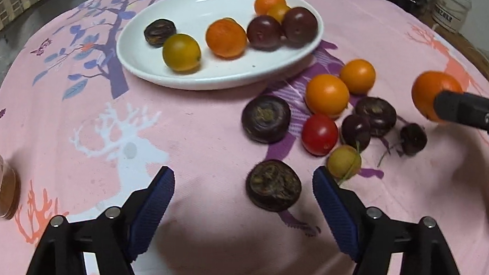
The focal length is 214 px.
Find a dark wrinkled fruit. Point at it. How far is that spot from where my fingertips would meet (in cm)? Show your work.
Where the fingertips would meet: pixel (242, 170), depth ≈ 13.1 cm
Dark wrinkled fruit: pixel (273, 189), depth ≈ 12.7 cm
Ahead = object depth − fingertip depth = 12.7 − 13.1 = -0.4 cm
Right of the fingertips ≈ 1.9 cm
Down from the fingertips ≈ 1.2 cm
Total distance = √(ahead² + right² + down²) = √((-0.4)² + 1.9² + 1.2²) = 2.3 cm
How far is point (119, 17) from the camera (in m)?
0.332
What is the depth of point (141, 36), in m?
0.251
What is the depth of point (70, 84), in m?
0.222
